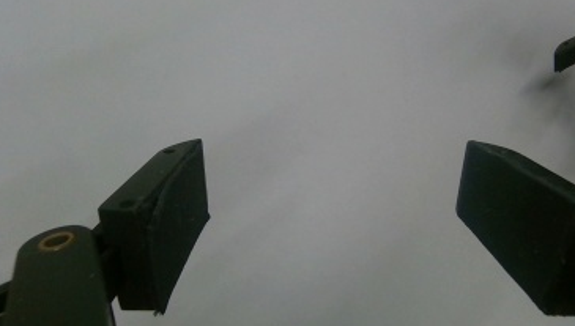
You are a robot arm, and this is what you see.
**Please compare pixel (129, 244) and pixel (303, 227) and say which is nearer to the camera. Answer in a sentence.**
Of pixel (129, 244) and pixel (303, 227), the lower depth value goes to pixel (129, 244).

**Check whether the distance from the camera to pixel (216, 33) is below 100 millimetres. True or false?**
false

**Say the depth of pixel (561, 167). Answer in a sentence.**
Measured from the camera, pixel (561, 167) is 262 millimetres away.

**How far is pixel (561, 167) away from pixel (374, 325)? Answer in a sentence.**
Measured in 3D, the distance from pixel (561, 167) to pixel (374, 325) is 207 millimetres.

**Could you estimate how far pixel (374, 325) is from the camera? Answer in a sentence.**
The camera is separated from pixel (374, 325) by 179 millimetres.

